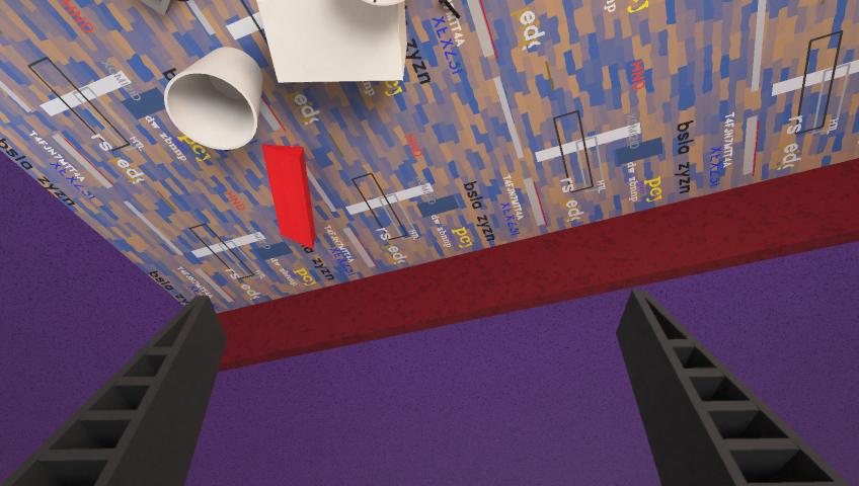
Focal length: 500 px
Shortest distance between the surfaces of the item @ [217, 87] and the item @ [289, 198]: 0.060 metres
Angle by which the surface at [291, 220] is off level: 26 degrees
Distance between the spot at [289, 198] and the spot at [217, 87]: 0.164 metres
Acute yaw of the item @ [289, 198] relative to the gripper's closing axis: 86 degrees
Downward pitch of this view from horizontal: 44 degrees
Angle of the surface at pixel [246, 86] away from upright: 9 degrees
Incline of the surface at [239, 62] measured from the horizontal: 80 degrees
